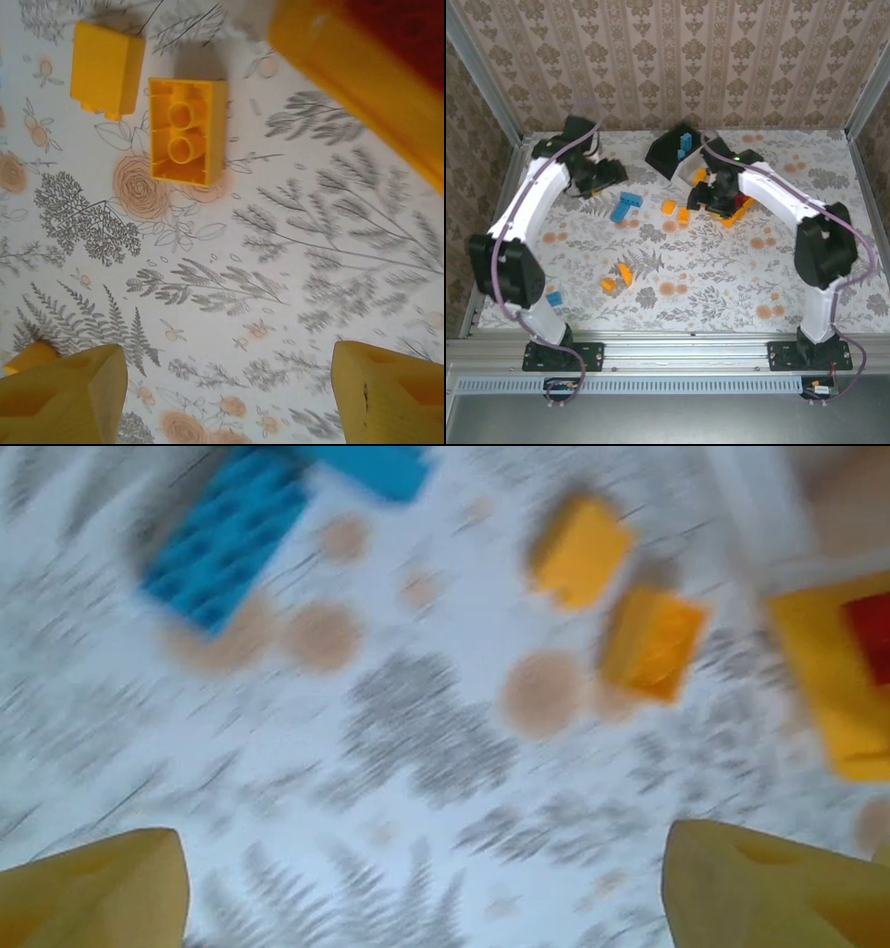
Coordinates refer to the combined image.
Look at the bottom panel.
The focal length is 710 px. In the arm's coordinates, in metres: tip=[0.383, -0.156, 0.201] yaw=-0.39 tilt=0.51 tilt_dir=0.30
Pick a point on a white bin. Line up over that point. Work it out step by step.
White bin: pixel (729, 450)
Where the gripper would land: (226, 631)
Offset right in the picture ~ 0.203 m
Offset up in the picture ~ 0.065 m
Picture right, in the arm's axes = (cos(yaw), sin(yaw)) = (cos(-0.39), sin(-0.39)) = (0.925, -0.380)
Picture up, in the arm's axes = (-sin(yaw), cos(yaw)) = (0.380, 0.925)
Move = offset right * picture right + offset up * picture up = 0.203 * (0.925, -0.380) + 0.065 * (0.380, 0.925) = (0.212, -0.017) m
Goal = tip + move = (0.383, -0.156) + (0.212, -0.017) = (0.595, -0.173) m
Distance to move = sqrt(0.212**2 + (-0.017)**2) = 0.213 m
Already lined up (within 0.02 m)? 0.213 >= 0.02, so no
